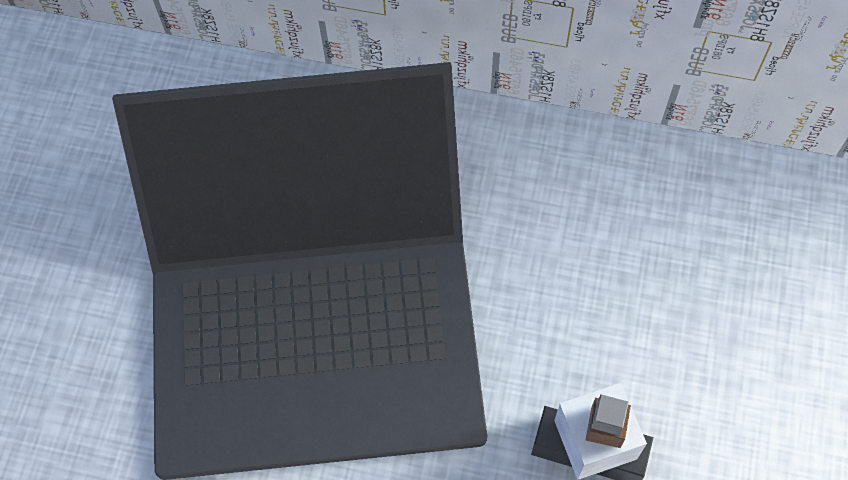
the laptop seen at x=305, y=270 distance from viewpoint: 1.22 m
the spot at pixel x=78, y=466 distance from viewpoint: 1.16 m
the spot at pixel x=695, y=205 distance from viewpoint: 1.26 m
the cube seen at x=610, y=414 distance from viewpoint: 1.00 m
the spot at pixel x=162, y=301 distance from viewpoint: 1.21 m
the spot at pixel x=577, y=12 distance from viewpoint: 1.29 m
